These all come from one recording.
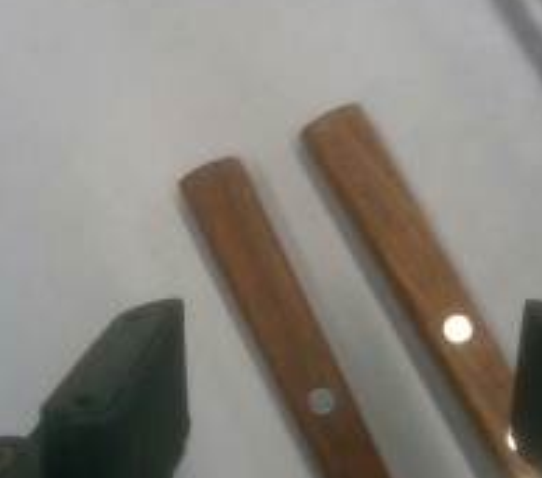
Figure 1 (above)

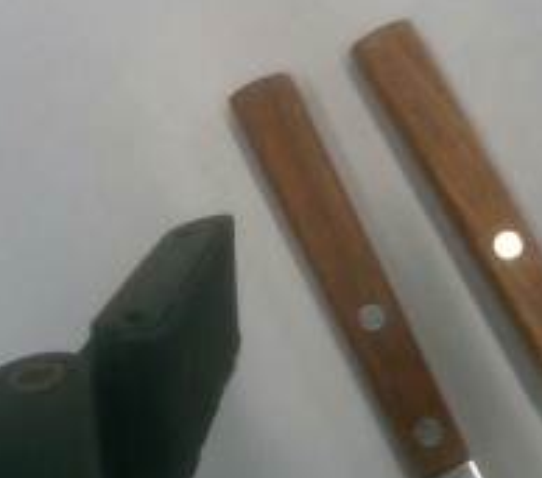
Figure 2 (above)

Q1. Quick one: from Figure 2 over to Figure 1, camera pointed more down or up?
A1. up

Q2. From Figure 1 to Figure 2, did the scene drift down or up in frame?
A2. up

